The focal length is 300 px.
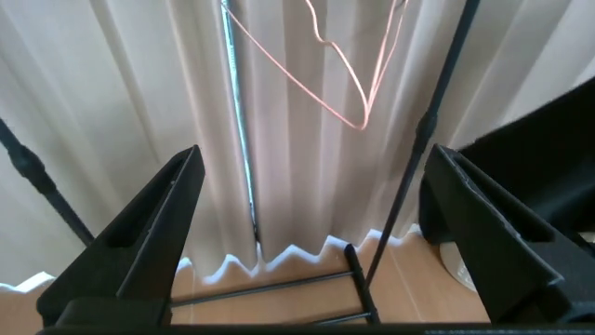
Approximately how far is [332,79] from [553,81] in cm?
66.1

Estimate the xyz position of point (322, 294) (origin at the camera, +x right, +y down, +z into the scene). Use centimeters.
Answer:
(11.0, 50.2, 119.1)

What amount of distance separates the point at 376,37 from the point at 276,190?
0.526 m

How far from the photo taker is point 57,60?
23.53 inches

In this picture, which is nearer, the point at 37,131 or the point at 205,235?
the point at 37,131

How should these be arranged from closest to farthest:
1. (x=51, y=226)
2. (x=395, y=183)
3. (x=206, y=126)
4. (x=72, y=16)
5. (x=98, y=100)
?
(x=72, y=16)
(x=98, y=100)
(x=206, y=126)
(x=51, y=226)
(x=395, y=183)

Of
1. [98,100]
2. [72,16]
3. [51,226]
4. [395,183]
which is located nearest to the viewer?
[72,16]

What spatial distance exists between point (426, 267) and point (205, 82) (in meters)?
1.139

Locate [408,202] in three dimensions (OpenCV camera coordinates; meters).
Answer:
(0.443, 0.139, 1.176)

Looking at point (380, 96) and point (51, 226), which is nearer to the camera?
point (380, 96)

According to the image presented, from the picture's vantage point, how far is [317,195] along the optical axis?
0.995 meters

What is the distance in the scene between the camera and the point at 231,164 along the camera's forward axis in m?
0.839

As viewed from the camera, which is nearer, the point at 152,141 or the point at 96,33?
the point at 96,33

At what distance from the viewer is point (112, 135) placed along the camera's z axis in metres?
0.747

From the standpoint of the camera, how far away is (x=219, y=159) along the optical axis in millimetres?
860

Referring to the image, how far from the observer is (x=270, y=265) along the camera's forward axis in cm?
127.6

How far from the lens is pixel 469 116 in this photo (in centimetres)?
91.3

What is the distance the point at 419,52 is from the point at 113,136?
2.541 ft

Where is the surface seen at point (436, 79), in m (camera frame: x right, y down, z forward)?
(0.392, -0.239, 0.835)

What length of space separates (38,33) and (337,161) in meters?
0.791

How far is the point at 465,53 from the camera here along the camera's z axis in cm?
75.6

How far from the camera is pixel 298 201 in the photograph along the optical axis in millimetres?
1072

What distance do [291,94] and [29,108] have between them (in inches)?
23.91
